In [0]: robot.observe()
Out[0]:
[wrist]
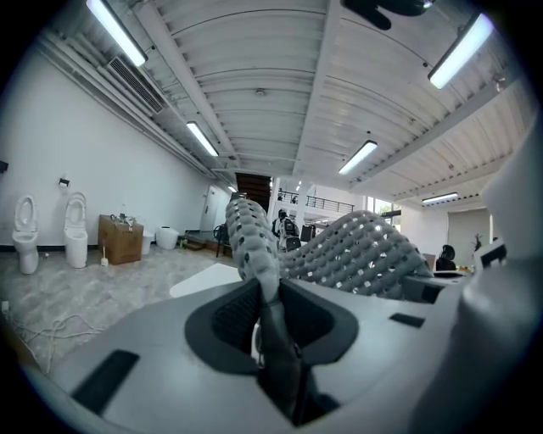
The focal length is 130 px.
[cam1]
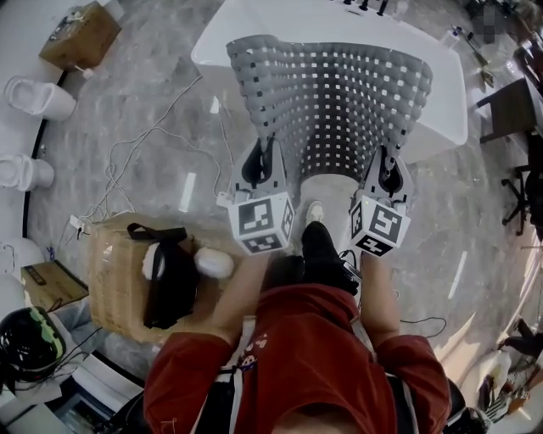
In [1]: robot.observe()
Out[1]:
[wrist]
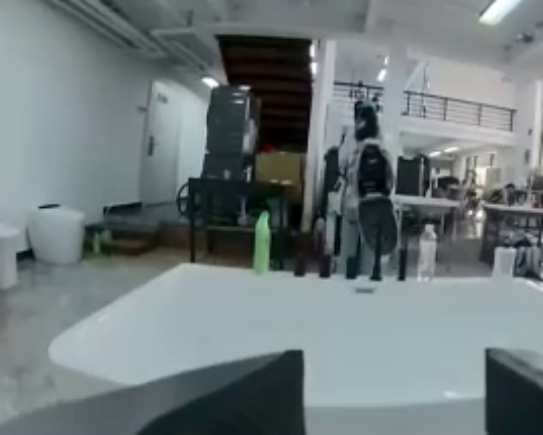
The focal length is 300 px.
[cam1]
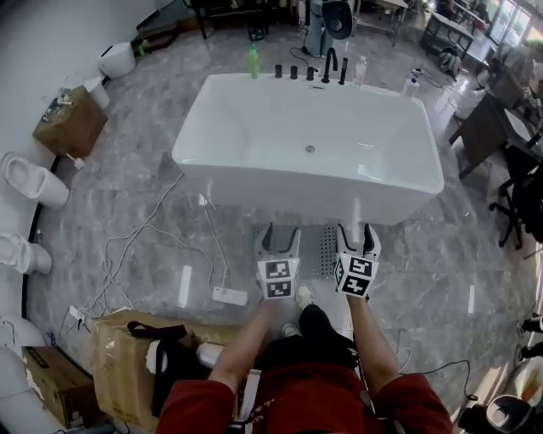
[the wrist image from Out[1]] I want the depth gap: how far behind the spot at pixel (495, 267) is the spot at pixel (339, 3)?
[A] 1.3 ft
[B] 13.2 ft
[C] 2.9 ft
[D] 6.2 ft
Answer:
D
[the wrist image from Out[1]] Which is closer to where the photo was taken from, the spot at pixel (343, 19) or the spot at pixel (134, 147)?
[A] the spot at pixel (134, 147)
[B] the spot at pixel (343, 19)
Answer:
B
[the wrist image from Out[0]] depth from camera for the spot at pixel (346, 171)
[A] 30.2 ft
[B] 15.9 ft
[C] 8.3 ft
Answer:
C
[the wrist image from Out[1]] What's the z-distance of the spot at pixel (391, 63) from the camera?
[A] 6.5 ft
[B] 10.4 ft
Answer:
B
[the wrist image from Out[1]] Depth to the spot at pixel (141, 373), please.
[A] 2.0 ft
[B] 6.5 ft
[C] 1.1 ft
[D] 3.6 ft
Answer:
A
